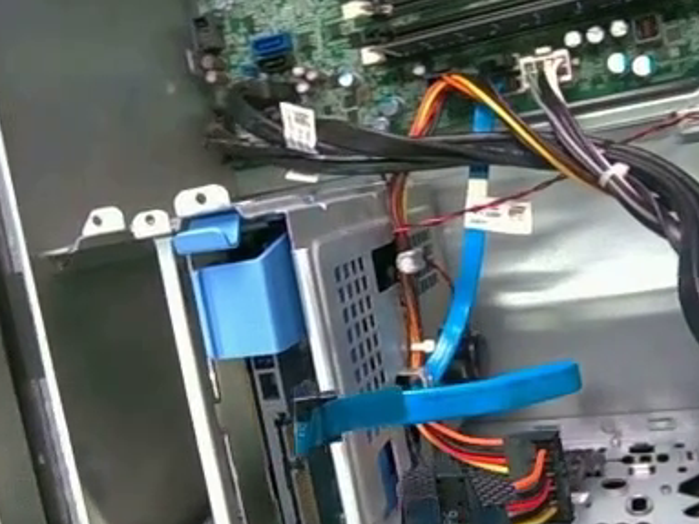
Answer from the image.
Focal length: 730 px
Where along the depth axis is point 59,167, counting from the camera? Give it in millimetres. approx. 239 mm
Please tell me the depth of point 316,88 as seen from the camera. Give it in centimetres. approx. 32.9 cm
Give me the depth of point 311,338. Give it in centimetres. approx. 20.5 cm
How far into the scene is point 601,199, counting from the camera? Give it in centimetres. approx. 30.9 cm
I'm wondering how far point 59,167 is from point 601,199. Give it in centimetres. approx. 21.5 cm
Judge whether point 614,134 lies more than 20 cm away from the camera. yes
